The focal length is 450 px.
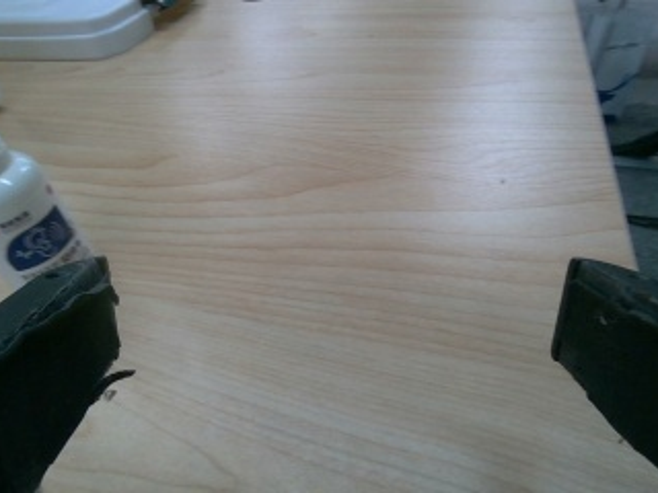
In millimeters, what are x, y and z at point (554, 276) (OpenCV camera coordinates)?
(73, 10, 151)

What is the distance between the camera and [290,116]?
0.789 ft

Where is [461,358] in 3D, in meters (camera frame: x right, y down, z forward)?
(0.038, 0.033, 0.133)

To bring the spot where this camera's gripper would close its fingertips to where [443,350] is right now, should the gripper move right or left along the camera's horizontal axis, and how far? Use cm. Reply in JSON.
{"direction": "right", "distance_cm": 3.3}

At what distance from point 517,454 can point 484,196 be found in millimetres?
99

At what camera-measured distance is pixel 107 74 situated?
1.006 ft

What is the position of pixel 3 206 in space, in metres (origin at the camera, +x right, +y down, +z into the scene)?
(-0.097, -0.012, 0.125)

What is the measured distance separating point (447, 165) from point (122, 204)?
14.7 centimetres

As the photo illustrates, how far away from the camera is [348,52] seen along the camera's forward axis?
292 millimetres

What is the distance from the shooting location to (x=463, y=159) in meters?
0.199

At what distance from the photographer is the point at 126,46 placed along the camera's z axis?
329 mm

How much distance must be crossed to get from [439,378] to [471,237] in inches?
2.32

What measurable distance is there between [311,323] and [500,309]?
0.195ft

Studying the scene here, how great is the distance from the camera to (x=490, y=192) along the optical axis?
182 mm

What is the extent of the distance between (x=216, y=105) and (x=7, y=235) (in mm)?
154

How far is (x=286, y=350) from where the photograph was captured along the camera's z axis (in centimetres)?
13.9

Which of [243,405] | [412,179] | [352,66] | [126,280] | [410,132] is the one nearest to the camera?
[243,405]

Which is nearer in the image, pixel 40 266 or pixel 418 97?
pixel 40 266

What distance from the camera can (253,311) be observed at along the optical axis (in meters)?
0.150

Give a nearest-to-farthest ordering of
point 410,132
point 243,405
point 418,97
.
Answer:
point 243,405
point 410,132
point 418,97

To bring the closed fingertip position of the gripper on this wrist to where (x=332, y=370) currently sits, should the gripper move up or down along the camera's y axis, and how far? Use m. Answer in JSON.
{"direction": "down", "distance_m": 0.028}

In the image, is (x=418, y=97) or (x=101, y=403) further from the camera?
(x=418, y=97)

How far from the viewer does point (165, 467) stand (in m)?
0.116

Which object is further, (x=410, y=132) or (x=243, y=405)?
(x=410, y=132)

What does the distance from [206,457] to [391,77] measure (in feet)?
0.728

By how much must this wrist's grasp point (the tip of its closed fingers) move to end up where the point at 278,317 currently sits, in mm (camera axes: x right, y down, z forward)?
(-18, 15, 35)

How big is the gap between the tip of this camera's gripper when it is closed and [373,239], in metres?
0.060
